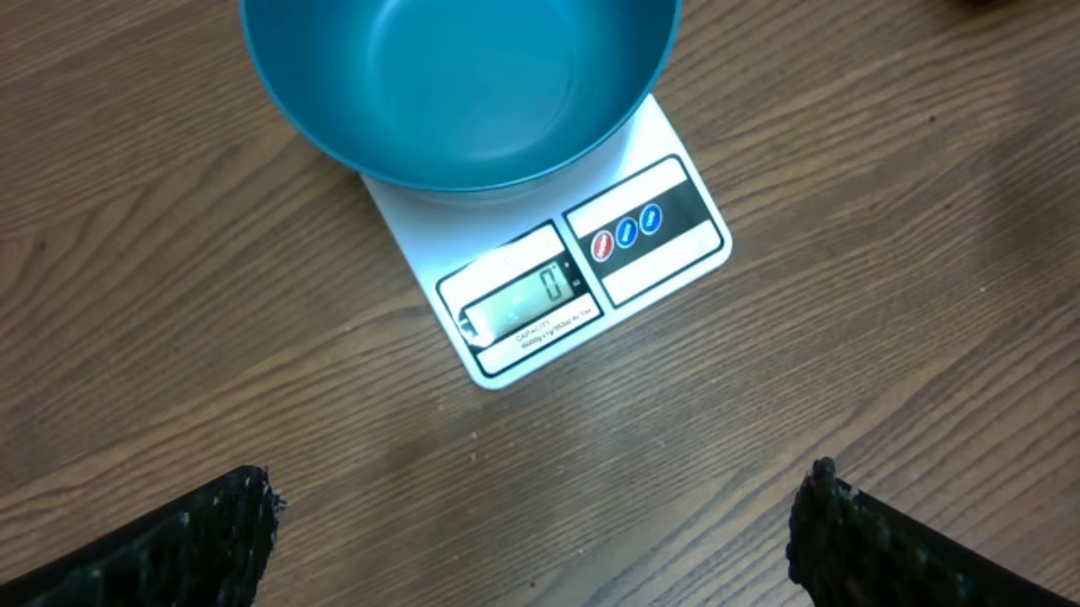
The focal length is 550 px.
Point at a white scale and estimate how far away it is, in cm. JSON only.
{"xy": [549, 255], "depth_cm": 27.5}
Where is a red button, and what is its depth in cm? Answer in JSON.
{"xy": [601, 241], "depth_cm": 27.7}
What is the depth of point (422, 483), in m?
0.281
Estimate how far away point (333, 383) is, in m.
0.287
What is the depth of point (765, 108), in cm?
30.7
